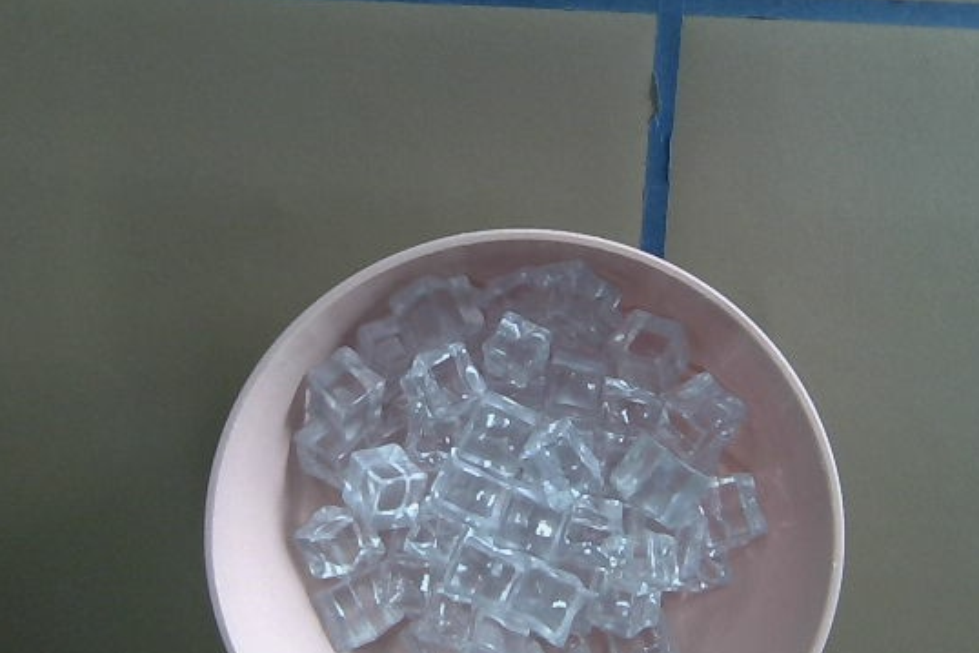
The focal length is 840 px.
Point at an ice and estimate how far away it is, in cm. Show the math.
Pixel: (333, 544)
Endpoints: (320, 508), (352, 572)
Span in pixels = √((352 - 320)² + (572 - 508)²) = 72 px
Actual span ≈ 2.7 cm
Depth = focal length · actual span / span in pixels = 840 · 2.7 / 72 = 31.5 cm
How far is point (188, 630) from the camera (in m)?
0.37
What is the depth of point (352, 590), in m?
0.32
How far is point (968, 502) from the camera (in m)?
0.36
